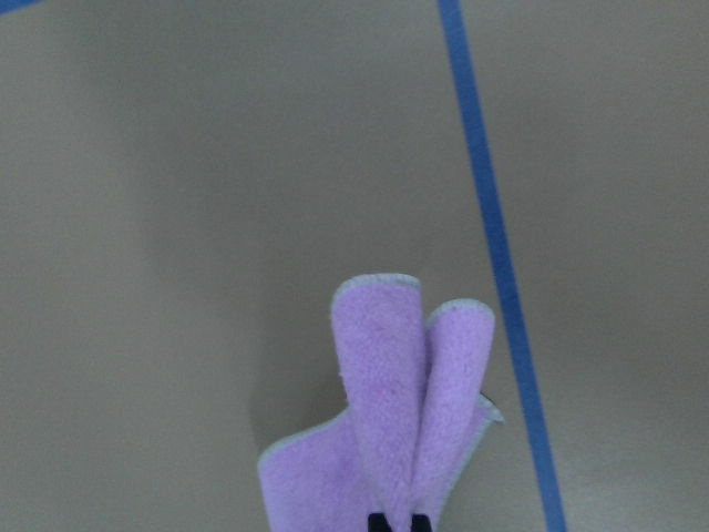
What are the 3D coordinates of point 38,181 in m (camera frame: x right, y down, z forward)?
(-0.171, -0.045, 0.275)

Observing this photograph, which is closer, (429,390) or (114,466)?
(429,390)

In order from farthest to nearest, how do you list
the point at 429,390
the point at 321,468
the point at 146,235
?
the point at 146,235
the point at 321,468
the point at 429,390

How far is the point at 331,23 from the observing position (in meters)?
0.251

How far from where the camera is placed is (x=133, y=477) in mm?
289

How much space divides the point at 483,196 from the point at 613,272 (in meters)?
0.074

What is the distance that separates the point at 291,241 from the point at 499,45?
0.139m

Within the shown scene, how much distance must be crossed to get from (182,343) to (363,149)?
0.465 ft

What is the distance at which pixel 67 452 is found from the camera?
291mm

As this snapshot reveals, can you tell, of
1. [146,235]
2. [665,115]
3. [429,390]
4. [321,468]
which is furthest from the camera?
[146,235]

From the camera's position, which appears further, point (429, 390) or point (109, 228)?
point (109, 228)

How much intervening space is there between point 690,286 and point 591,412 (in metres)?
0.079

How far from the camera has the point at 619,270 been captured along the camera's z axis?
0.253 metres

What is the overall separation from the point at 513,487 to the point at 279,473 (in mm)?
127

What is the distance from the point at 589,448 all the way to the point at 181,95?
27.8cm

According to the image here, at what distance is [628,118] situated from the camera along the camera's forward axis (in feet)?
0.802

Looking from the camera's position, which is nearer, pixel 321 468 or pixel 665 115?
pixel 321 468

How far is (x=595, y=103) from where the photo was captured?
24.5cm

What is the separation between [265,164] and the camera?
10.33 inches

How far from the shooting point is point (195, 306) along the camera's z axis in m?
0.274

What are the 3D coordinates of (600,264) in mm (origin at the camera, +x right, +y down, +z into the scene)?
(121, 0, 253)

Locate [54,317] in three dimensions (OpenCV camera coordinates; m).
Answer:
(-0.166, 0.029, 0.283)

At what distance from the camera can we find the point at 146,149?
267mm
